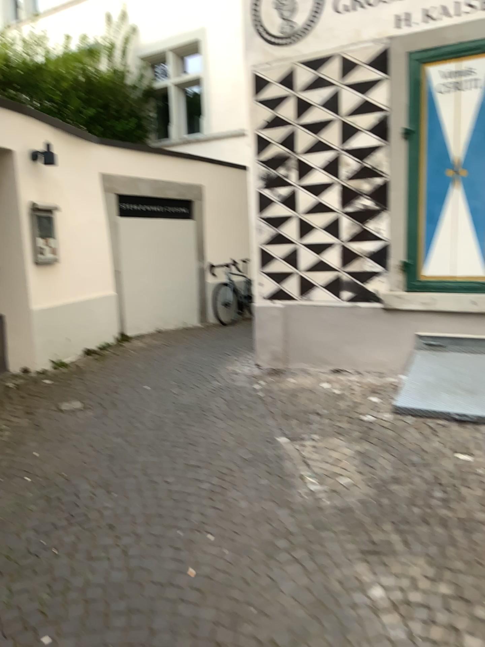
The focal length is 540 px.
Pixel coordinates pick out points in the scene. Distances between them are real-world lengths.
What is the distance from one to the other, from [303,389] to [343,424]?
855 mm

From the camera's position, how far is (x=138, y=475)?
3.20 m

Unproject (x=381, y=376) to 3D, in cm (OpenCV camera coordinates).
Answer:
(121, 48, 472)

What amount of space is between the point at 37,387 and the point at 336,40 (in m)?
4.03

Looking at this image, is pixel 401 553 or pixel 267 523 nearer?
pixel 401 553

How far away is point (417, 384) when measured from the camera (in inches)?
163

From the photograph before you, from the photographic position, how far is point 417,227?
14.7 feet

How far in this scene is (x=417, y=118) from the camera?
4.36 m

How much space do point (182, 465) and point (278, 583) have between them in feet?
3.99

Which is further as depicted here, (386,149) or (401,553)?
(386,149)

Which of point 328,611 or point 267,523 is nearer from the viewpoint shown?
point 328,611

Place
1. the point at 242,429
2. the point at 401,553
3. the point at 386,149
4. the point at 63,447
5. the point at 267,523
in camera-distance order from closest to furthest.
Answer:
the point at 401,553
the point at 267,523
the point at 63,447
the point at 242,429
the point at 386,149

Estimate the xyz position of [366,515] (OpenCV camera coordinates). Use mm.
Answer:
(632, 999, 2775)

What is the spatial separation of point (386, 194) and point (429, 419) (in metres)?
1.93

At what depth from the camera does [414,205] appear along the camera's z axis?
14.6 feet

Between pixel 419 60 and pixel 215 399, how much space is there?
321 cm

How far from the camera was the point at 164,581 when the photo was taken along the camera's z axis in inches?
88.9

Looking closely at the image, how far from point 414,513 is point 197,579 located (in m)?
1.17

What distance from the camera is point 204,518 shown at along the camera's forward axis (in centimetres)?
276

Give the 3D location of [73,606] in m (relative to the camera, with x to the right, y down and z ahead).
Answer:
(-0.66, 1.11, 2.10)

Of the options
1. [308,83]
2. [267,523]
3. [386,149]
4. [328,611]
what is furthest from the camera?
[308,83]

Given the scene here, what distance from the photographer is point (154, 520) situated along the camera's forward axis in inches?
107

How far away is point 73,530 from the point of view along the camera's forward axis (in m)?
2.61
